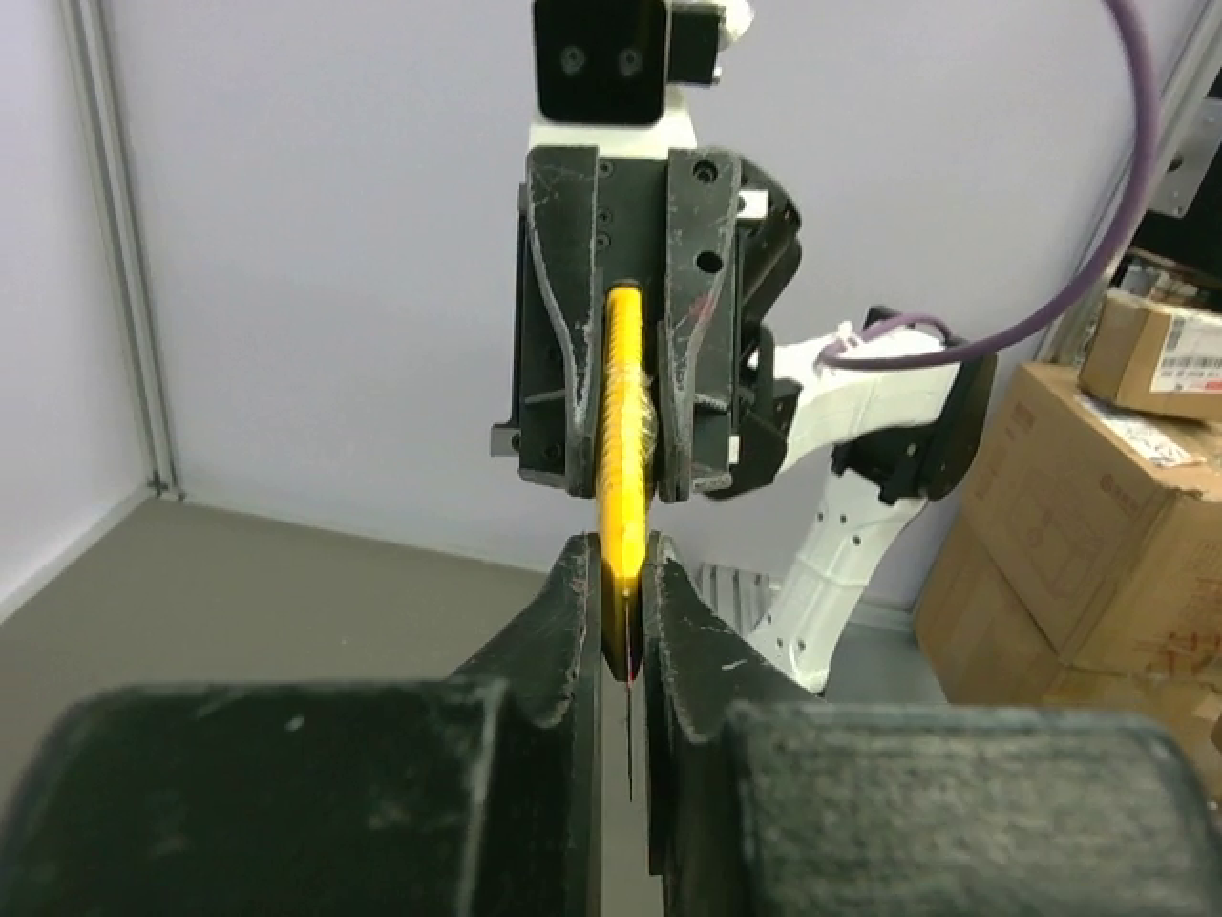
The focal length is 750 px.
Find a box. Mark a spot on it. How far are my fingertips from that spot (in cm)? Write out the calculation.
Where the fingertips would meet: at (625, 555), depth ~ 14.9 cm
Box: at (1156, 354), depth ~ 64.3 cm
Ahead = object depth - fingertip depth = 64.3 - 14.9 = 49.4 cm
Right of the fingertips ~ 46.6 cm
Down from the fingertips ~ -11.1 cm
Straight-line distance = sqrt(ahead**2 + right**2 + down**2) = sqrt(49.4**2 + 46.6**2 + (-11.1)**2) = 68.8 cm
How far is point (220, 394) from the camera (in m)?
0.924
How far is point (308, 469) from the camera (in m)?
0.962
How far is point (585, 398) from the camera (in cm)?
17.9
